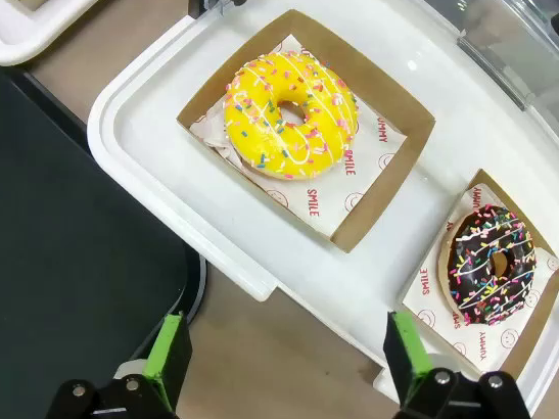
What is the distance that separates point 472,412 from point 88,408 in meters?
0.11

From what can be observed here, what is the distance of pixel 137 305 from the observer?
0.24 meters

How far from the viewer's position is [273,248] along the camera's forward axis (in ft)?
0.81

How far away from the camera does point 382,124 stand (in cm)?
27.7

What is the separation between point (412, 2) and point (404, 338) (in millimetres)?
317

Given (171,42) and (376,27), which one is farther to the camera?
(376,27)

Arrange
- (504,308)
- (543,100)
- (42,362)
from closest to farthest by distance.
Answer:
(42,362)
(504,308)
(543,100)

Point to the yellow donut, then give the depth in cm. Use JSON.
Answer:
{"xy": [292, 117], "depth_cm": 25.7}

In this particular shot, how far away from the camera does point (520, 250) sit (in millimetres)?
245

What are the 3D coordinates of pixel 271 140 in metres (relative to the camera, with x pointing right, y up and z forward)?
(-0.005, 0.043, 0.230)

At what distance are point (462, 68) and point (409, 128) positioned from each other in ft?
0.37

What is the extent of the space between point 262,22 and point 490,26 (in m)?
0.20

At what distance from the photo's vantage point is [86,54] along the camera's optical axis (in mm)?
259

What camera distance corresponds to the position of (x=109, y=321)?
23.2 cm

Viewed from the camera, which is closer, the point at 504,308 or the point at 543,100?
the point at 504,308

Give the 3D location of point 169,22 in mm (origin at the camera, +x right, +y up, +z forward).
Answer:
(-93, 159, 276)

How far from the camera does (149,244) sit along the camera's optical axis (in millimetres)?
244

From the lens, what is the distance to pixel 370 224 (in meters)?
0.24
